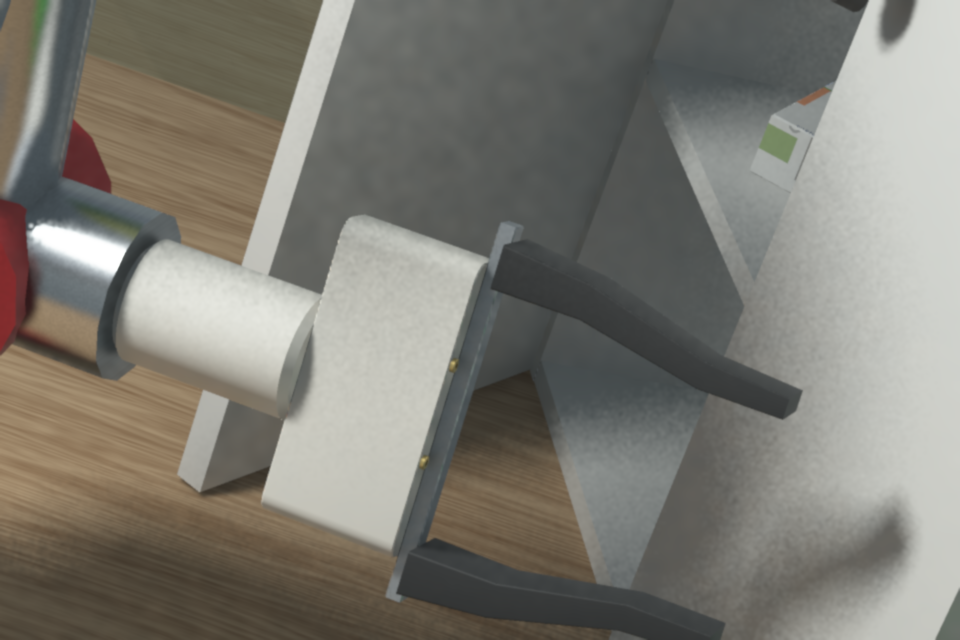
the point at <20, 271> camera depth ... 97.0 cm
the point at <315, 539> z distance from camera ... 124.4 cm
est. distance the point at <829, 465> to the point at <20, 271> ... 28.9 cm
